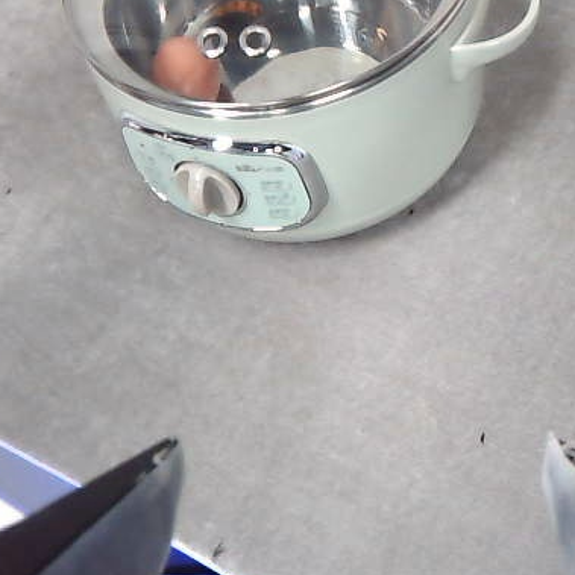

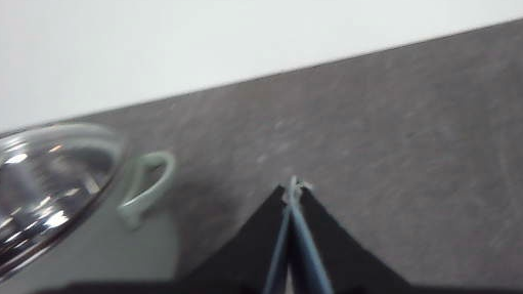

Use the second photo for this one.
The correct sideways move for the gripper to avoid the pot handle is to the right.
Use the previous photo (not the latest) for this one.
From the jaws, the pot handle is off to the right as seen in the photo.
